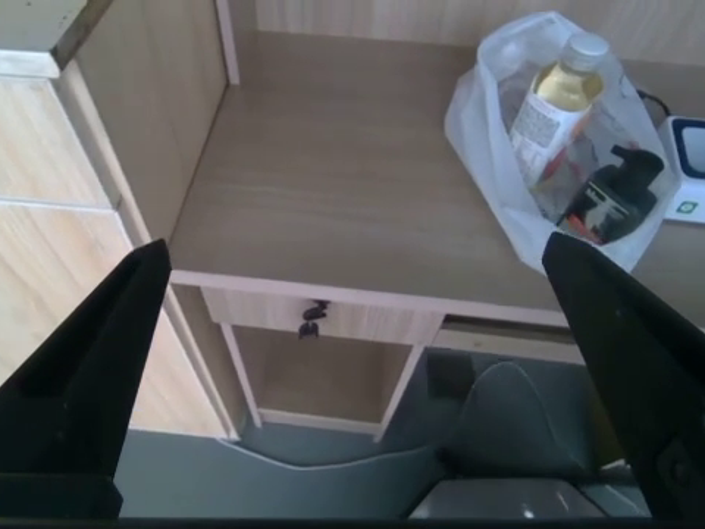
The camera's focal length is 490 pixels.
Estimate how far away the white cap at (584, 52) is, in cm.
47.7
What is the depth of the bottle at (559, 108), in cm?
48.2
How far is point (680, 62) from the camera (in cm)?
70.4
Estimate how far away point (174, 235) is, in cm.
52.7
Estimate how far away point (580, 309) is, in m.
0.112
